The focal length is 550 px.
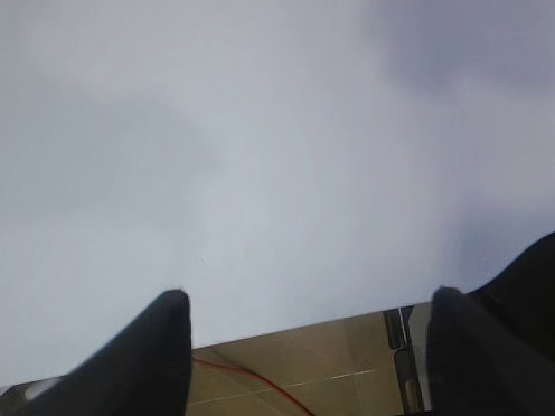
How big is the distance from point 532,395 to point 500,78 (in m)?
0.230

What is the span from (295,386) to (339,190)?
3.315 feet

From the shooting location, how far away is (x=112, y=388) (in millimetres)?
82

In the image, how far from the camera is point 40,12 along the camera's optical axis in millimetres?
300

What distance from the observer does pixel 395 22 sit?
0.276 m

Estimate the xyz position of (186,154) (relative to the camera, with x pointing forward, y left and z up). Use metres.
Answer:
(0.301, 0.050, 0.029)

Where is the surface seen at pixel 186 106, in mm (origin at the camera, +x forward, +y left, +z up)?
(297, 49, 55)

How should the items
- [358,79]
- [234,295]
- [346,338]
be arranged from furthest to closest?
[346,338], [234,295], [358,79]

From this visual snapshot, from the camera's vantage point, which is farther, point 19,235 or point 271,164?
point 19,235

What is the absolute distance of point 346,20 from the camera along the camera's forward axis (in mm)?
280

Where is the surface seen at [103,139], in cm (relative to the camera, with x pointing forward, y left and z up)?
(30.6, 9.5, 3.8)

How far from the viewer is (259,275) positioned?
1.001ft

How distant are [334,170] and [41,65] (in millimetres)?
169

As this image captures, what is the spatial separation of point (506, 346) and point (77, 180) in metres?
0.268

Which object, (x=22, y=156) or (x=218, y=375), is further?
(x=218, y=375)

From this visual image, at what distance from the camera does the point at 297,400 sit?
1.227m

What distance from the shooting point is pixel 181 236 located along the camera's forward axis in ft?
1.010

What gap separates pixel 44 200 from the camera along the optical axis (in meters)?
0.316

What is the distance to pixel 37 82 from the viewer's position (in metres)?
0.306

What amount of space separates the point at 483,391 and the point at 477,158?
0.692 ft

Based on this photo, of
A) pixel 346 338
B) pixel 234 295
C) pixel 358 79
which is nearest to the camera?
pixel 358 79

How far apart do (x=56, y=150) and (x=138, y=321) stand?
0.770 feet

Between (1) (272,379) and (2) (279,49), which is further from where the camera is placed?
(1) (272,379)
